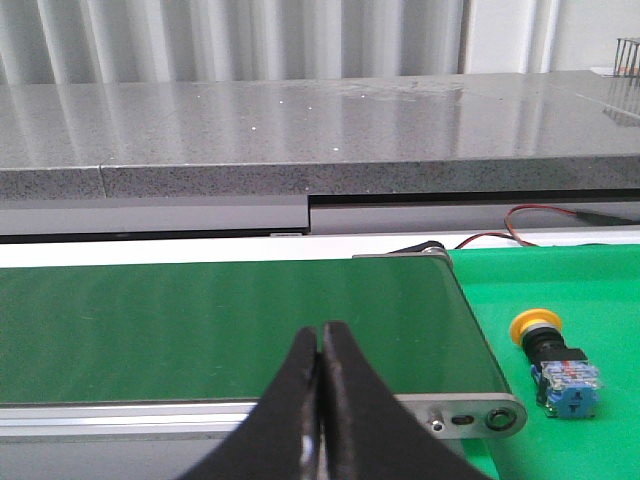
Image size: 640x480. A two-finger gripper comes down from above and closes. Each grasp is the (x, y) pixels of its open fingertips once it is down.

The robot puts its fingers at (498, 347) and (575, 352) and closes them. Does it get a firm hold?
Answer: Yes

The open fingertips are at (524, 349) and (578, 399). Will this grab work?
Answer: No

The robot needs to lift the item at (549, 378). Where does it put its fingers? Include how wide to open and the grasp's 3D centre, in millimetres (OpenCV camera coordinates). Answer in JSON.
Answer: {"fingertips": [[497, 359], [600, 370]], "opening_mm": 69, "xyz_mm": [168, 99, 360]}

